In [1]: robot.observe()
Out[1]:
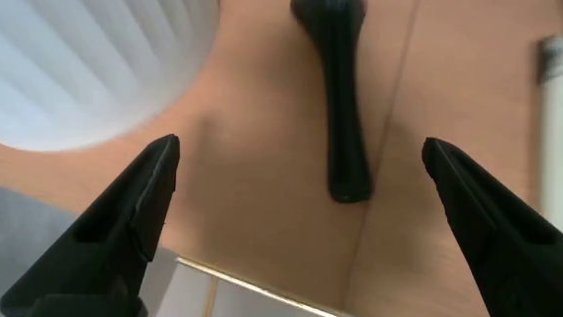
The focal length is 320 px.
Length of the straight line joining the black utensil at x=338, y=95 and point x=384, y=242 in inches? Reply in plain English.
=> They're about 3.5 inches apart.
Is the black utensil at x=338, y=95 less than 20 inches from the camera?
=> yep
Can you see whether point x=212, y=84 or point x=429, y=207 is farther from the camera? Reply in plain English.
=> That's point x=212, y=84.
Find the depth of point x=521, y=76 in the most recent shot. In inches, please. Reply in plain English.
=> Somewhere near 8.6 inches.
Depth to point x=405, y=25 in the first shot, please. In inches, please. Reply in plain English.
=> I'd estimate 9.4 inches.
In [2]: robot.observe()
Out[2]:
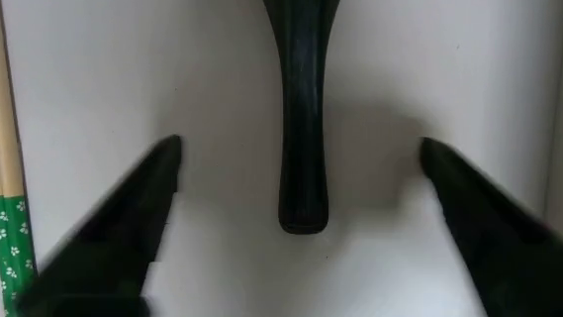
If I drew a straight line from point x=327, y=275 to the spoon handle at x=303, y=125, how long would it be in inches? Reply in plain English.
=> Roughly 3.0 inches.
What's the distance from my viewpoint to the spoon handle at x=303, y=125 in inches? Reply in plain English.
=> Approximately 5.1 inches.
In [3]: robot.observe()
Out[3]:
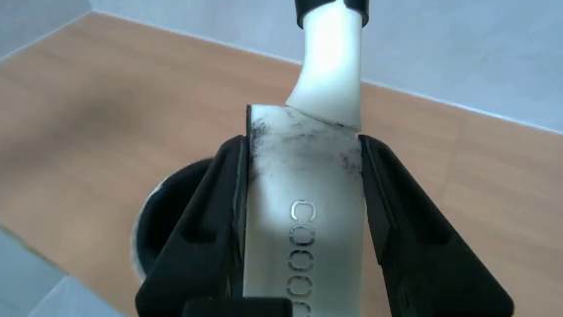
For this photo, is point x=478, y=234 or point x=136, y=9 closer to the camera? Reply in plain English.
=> Point x=478, y=234.
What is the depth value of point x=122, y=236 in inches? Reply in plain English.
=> It's 19.8 inches away.
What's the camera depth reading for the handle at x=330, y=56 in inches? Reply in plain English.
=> I'd say 5.0 inches.
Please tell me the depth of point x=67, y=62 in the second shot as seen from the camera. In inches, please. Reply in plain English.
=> Maybe 5.9 inches.
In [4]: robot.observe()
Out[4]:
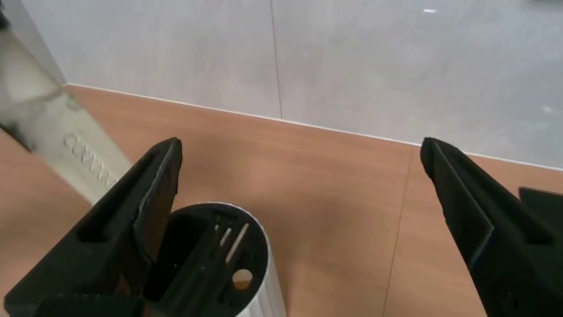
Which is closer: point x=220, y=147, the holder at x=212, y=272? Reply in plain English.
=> The holder at x=212, y=272, I think.
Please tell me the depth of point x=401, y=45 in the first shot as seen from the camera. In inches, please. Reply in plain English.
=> Roughly 9.1 inches from the viewpoint.
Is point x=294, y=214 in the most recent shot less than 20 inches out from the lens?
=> nope
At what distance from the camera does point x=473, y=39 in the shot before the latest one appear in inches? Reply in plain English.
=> Close to 20.2 inches.
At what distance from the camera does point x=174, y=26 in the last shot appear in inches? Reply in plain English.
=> Depth: 28.8 inches.
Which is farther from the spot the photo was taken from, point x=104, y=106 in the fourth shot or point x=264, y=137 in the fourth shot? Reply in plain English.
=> Point x=104, y=106 in the fourth shot, I'd say.
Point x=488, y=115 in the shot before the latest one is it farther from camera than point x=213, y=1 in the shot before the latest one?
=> nope
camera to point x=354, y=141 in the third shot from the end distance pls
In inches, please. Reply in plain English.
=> I'd estimate 5.8 inches.
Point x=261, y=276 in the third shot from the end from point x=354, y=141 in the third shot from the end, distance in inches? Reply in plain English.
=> They're about 3.1 inches apart.
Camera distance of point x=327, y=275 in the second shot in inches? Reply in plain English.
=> I'd say 6.1 inches.
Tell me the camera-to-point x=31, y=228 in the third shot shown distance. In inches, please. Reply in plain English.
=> 20.7 inches, roughly.
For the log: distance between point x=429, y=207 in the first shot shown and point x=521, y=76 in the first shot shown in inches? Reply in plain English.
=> Around 4.9 inches, point to point.
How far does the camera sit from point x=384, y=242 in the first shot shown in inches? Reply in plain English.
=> About 6.8 inches from the camera.
